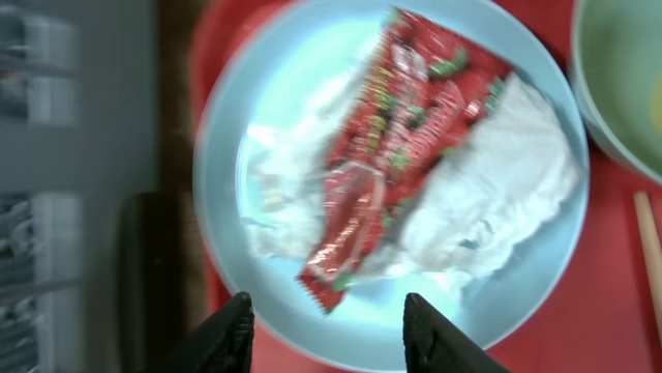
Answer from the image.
Measure the gap from the fingertips to the red serving tray at pixel 590,333. I need it in centimetres. Answer: 12.8 centimeters
Give the vertical distance between the gripper's pointing direction and the thin wooden chopstick at pixel 642,203 in the hand-mounted camera view. I need it in centimetres. Answer: up by 0.8 centimeters
Where does the pale blue bowl at pixel 300,51 sit laterally compared with the fingertips (centimetres)? Answer: left by 1.6 centimeters
gripper pushed 9 centimeters where it points... still short of the pale blue bowl at pixel 300,51? Answer: yes
Need the left-right offset of the thin wooden chopstick at pixel 642,203 wrt the fingertips. I need it in centimetres. Answer: right by 12.9 centimeters
up or down, gripper frame, gripper line to the pale blue bowl at pixel 300,51, how far
I need it in centimetres. Answer: up by 6.2 centimeters
